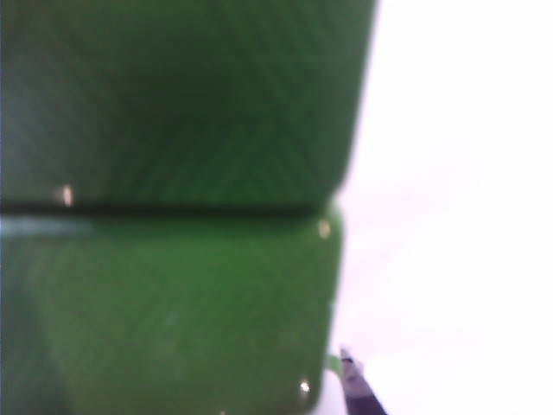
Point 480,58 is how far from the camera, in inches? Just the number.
2.9

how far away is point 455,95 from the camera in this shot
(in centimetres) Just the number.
7.7

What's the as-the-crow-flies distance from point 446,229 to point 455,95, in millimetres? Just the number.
33

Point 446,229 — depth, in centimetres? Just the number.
9.5

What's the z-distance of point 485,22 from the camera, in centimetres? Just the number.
7.0

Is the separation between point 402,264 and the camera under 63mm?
no

